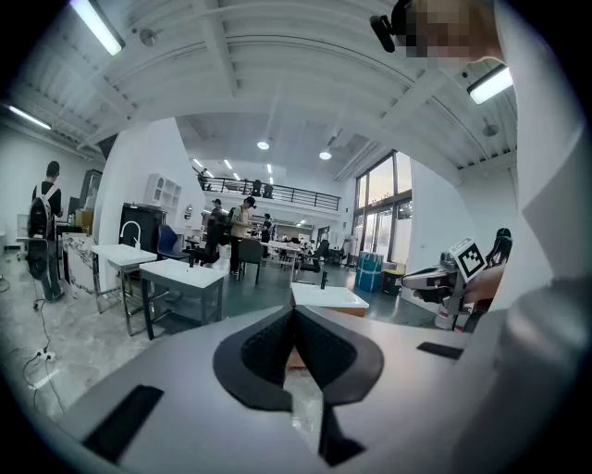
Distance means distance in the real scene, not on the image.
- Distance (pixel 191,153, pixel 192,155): 0.14 m
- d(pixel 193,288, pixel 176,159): 3.78 m
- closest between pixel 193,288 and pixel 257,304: pixel 193,288
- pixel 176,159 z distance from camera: 2.67 m
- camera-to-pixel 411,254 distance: 2.58 m
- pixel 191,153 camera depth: 5.05 m
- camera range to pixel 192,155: 5.14 m
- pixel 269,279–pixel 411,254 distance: 3.16 m
